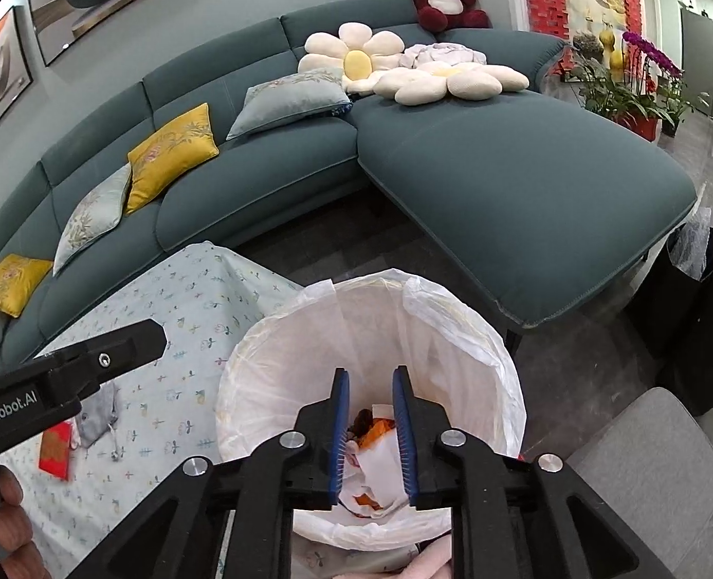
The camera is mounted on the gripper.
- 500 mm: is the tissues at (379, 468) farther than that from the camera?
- no
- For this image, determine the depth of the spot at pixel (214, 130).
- approx. 1135 mm
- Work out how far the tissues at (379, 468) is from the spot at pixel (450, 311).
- approx. 188 mm
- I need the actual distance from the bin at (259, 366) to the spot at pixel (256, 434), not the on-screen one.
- approx. 73 mm
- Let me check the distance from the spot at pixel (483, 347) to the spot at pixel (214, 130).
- approx. 1348 mm
